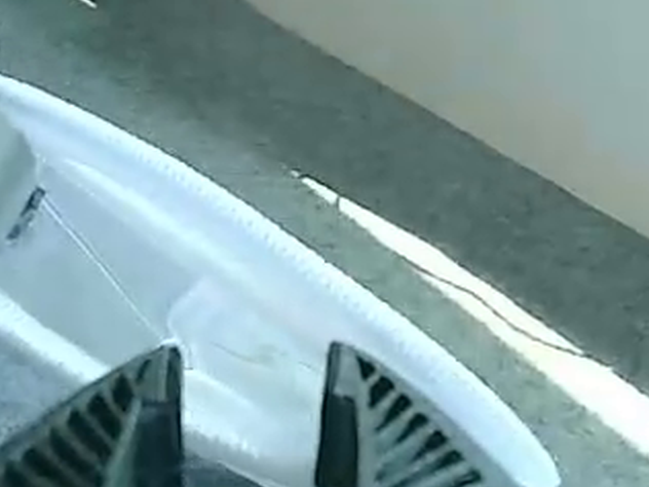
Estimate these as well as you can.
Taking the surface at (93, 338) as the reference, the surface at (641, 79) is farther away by 32.6 cm.
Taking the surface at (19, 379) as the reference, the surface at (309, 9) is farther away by 29.8 cm.
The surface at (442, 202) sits 51.6 cm from the camera.
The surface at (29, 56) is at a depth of 58.4 cm.
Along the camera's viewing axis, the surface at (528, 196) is 53.6 cm out.
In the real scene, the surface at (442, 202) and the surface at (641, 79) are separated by 12.0 cm, point to point.
